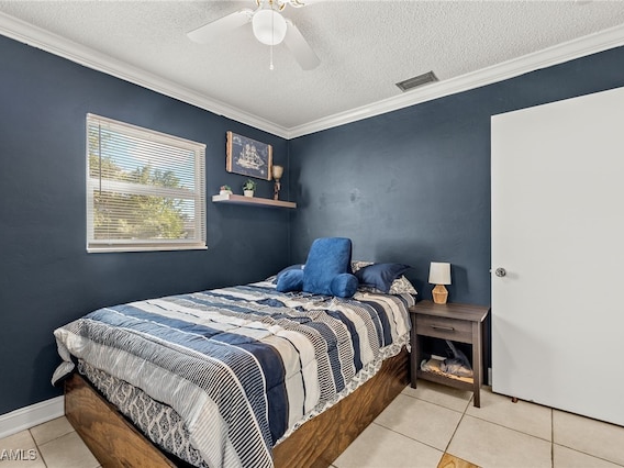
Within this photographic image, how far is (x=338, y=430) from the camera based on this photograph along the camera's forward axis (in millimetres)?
1720

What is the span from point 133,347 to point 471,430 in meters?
2.02

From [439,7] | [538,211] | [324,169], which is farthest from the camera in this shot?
[324,169]

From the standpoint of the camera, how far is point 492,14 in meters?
1.95

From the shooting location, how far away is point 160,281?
275cm

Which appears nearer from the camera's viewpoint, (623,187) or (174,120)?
(623,187)

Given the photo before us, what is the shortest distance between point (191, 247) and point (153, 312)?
3.42 feet

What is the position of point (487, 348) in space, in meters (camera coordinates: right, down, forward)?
(1.44, 0.94, 2.57)

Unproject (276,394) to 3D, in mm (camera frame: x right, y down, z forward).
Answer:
(-147, 661, 1288)

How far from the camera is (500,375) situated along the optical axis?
2.37 m

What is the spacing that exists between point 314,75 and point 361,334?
211cm

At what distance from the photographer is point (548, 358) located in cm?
220

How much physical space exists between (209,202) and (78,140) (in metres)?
1.14

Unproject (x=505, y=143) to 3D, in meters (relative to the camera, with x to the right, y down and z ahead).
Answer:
(1.47, -0.69, 2.38)

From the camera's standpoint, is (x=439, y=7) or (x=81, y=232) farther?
(x=81, y=232)

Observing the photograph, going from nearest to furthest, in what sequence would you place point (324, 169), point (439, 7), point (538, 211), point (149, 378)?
point (149, 378) → point (439, 7) → point (538, 211) → point (324, 169)

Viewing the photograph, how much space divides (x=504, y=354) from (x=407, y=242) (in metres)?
1.20

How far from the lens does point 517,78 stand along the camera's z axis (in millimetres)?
2506

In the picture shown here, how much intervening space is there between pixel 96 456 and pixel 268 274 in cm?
226

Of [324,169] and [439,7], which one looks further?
[324,169]

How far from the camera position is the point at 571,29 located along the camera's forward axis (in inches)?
82.5

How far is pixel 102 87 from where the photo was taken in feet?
7.93

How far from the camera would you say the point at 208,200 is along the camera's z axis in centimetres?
312
